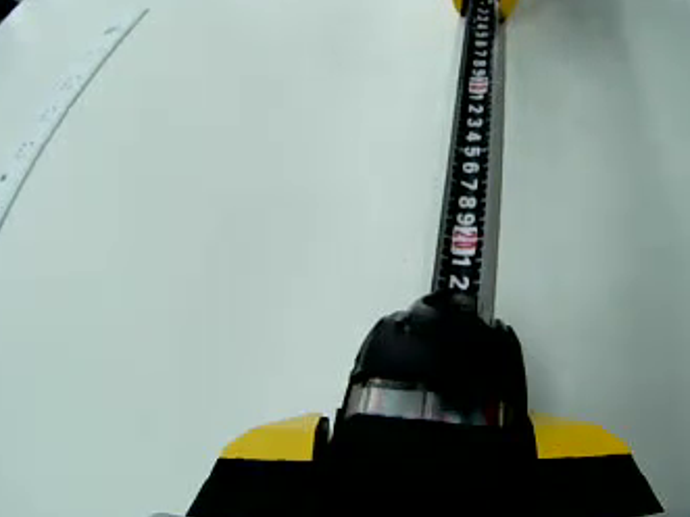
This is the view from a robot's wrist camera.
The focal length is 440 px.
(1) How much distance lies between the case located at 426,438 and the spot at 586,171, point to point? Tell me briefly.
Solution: Around 17.7 cm, point to point.
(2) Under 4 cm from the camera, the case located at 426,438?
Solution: no
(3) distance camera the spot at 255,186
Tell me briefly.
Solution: About 24.4 cm.
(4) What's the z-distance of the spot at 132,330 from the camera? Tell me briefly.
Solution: Around 22.0 cm.
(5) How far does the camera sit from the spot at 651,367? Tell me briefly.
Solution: About 15.2 cm.
